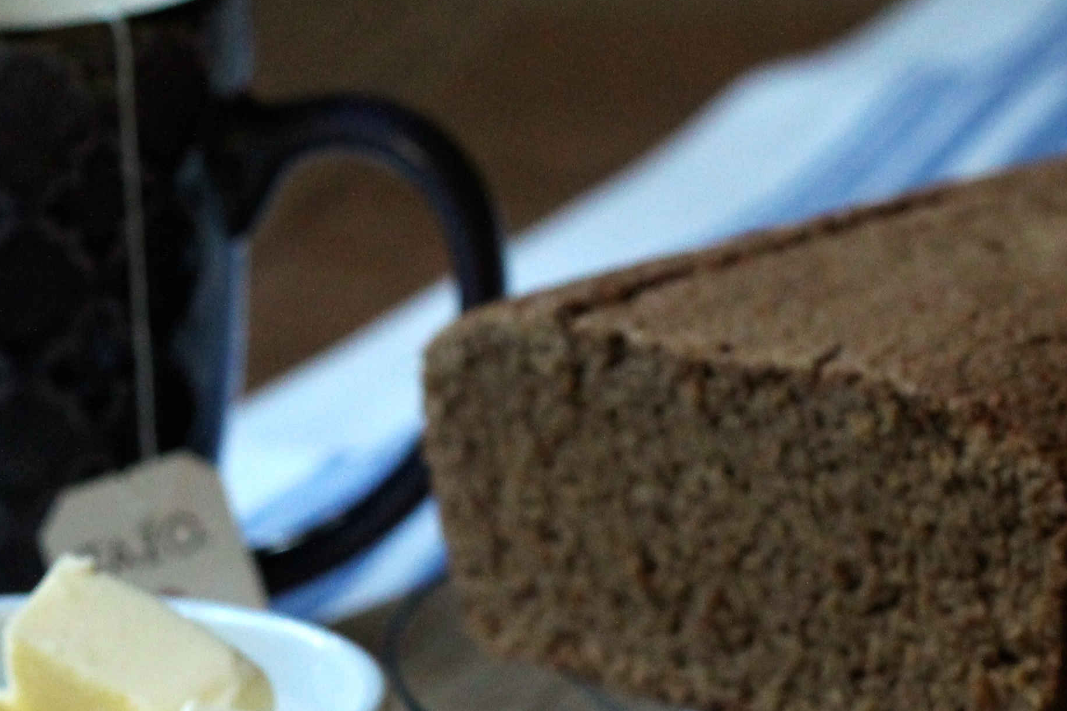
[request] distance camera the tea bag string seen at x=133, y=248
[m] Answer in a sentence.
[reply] Measured from the camera, the tea bag string seen at x=133, y=248 is 0.551 meters away.
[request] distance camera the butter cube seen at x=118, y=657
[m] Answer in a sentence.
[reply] Measured from the camera, the butter cube seen at x=118, y=657 is 0.465 meters away.
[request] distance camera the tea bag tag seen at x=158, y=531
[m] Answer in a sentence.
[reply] Measured from the camera, the tea bag tag seen at x=158, y=531 is 0.553 meters away.
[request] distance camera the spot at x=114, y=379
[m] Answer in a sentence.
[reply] Measured from the camera, the spot at x=114, y=379 is 0.557 meters away.
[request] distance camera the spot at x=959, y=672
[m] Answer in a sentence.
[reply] Measured from the camera, the spot at x=959, y=672 is 0.496 meters away.
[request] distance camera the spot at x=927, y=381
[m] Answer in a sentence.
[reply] Measured from the camera, the spot at x=927, y=381 is 0.482 meters away.
